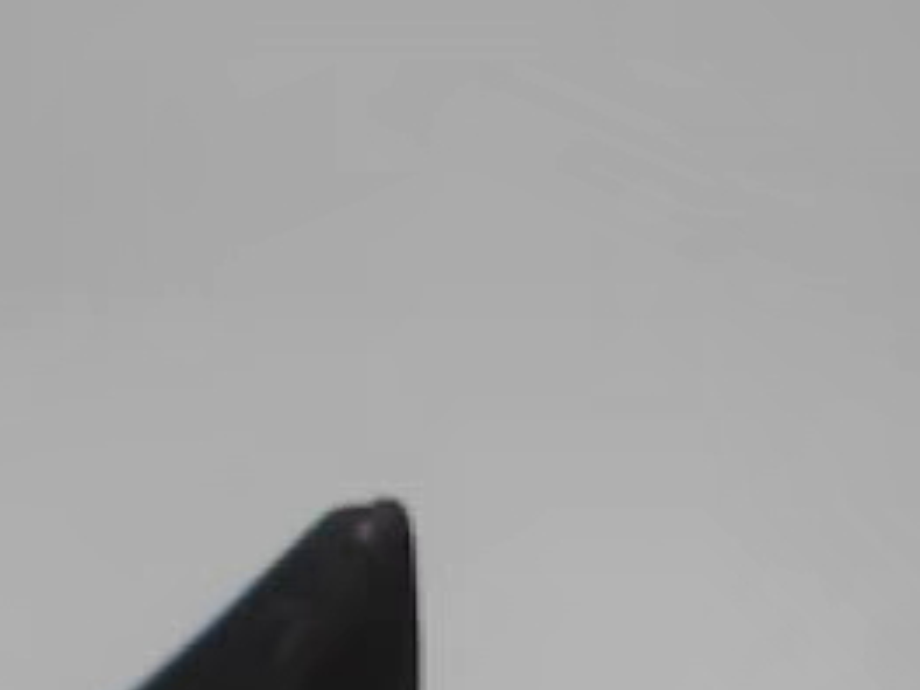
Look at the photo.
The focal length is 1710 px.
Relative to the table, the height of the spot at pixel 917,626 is 0.000 meters.
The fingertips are 0.226 meters off the table.
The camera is 0.339 meters above the table.
